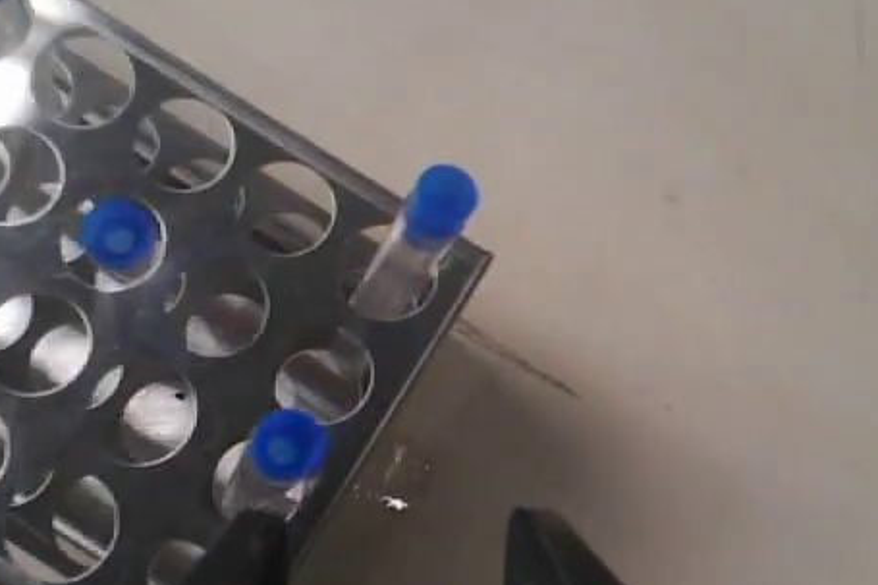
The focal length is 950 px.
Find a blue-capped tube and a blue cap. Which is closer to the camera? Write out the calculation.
Blue-capped tube: pixel (396, 282), depth ≈ 19.8 cm
Blue cap: pixel (288, 443), depth ≈ 15.2 cm
Depths: 15.2 < 19.8
Closer to the camera: blue cap
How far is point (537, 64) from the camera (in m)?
0.311
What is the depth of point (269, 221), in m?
0.205
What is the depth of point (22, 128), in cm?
20.3
